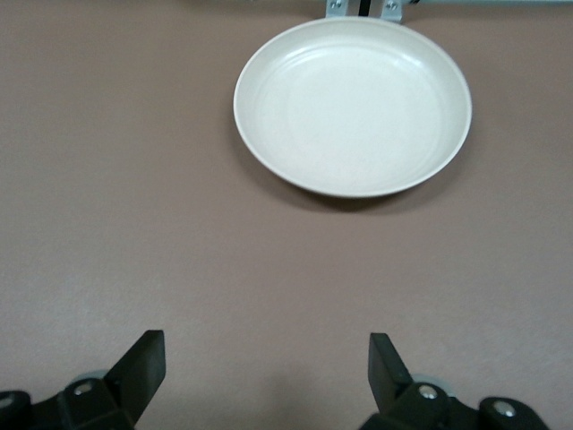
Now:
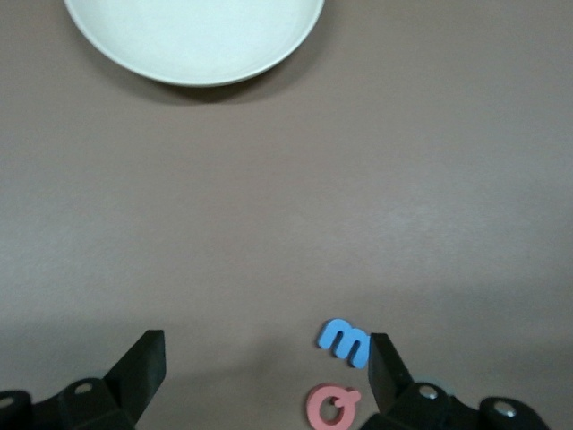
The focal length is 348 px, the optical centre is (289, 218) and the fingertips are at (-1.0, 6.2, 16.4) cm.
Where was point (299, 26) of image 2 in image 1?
[439, 154]
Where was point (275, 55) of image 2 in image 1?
[416, 175]
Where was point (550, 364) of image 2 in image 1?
out of view
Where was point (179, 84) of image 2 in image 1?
[318, 192]
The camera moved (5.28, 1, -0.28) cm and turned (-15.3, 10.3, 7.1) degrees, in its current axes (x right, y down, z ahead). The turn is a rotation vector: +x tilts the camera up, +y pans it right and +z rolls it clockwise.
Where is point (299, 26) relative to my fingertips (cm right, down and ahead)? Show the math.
In image 1: (439, 154)
Lens distortion: small
Corrected for the turn = (439, 154) rotated by (15.3, -10.3, -7.1) degrees = (365, 42)
Shift in x = 365 - 299 = 66 px
Pixels from centre = 365 - 289 = 76 px
Depth = (focal length * move right - pixels from centre * move ahead) / shift = (348 * 5.28 - 76 * (-0.28)) / 66 = (1837.44 - (-21.28)) / 66 = 1858.72 / 66 = 28.2 cm
Right of the camera = (x - centre x) * depth / focal length = (299 - 289) * 28.2 / 348 = 0.8 cm
Down from the camera = (y - centre y) * depth / focal length = (26 - 218) * 28.2 / 348 = -15.6 cm
From the fingertips = (right, down, depth) - fingertips = (0.8, -15.6, 28.2) - (-1.0, 6.2, 16.4) = (1.8, -21.8, 11.8) cm
Between the fingers? no
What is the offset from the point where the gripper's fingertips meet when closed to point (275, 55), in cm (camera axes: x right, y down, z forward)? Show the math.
In image 1: (416, 175)
Lens distortion: small
Corrected for the turn = (416, 175) rotated by (15.3, -10.3, -7.1) degrees = (343, 67)
Shift in x = 343 - 275 = 68 px
Pixels from centre = 343 - 289 = 54 px
Depth = (focal length * move right - pixels from centre * move ahead) / shift = (348 * 5.28 - 54 * (-0.28)) / 68 = (1837.44 - (-15.12)) / 68 = 1852.56 / 68 = 27.2 cm
Right of the camera ≈ -1.1 cm
Down from the camera ≈ -12.9 cm
From the fingertips = (right, down, depth) - fingertips = (-1.1, -12.9, 27.2) - (-1.0, 6.2, 16.4) = (-0.1, -19.1, 10.8) cm
Between the fingers? no
